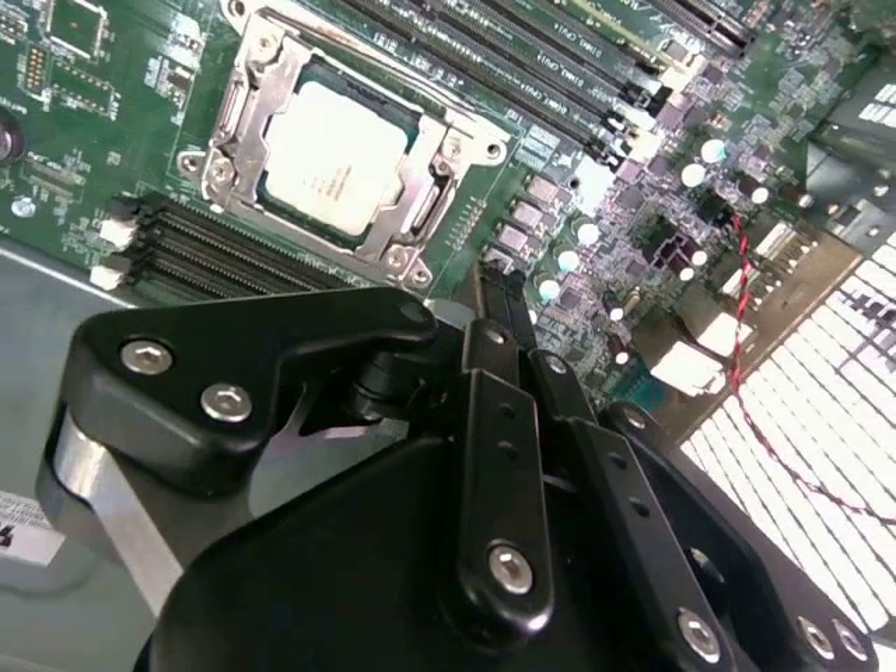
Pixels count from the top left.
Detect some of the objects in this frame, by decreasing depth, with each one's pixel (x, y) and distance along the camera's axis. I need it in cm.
silver cylindrical capacitor: [618, 350]; 22.6 cm
silver cylindrical capacitor: [613, 308]; 21.4 cm
silver cylindrical capacitor: [548, 287]; 21.4 cm
silver cylindrical capacitor: [567, 259]; 20.8 cm
silver cylindrical capacitor: [678, 262]; 20.6 cm
white plastic connector: [114, 270]; 20.5 cm
red wire: [737, 373]; 20.4 cm
silver cylindrical capacitor: [693, 252]; 20.2 cm
silver cylindrical capacitor: [585, 231]; 20.2 cm
silver cylindrical capacitor: [794, 195]; 19.5 cm
white plastic connector: [121, 234]; 19.5 cm
silver cylindrical capacitor: [758, 193]; 19.1 cm
silver cylindrical capacitor: [713, 151]; 18.7 cm
green motherboard: [605, 154]; 18.4 cm
black memory slot: [471, 62]; 17.9 cm

